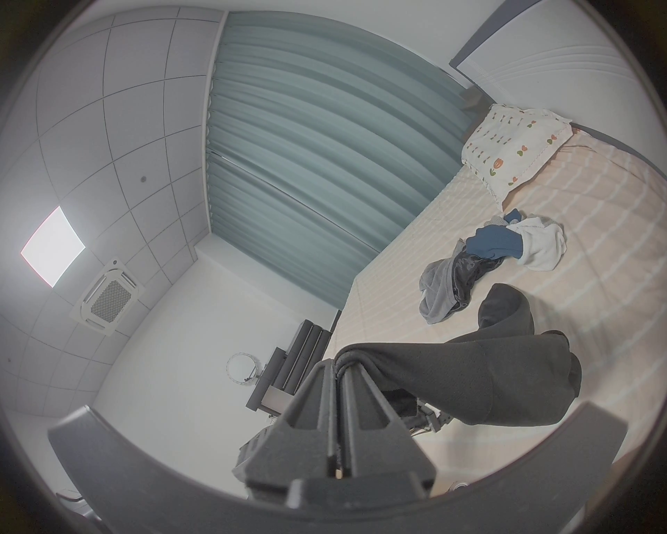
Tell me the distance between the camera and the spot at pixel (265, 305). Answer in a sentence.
Seen from the camera, the spot at pixel (265, 305) lies at a depth of 3.17 metres.
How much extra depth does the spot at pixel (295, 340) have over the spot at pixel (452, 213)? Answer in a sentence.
Behind the spot at pixel (452, 213), at a greater camera distance, sits the spot at pixel (295, 340), by 1.93 metres.
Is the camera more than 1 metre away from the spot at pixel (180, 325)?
Yes.
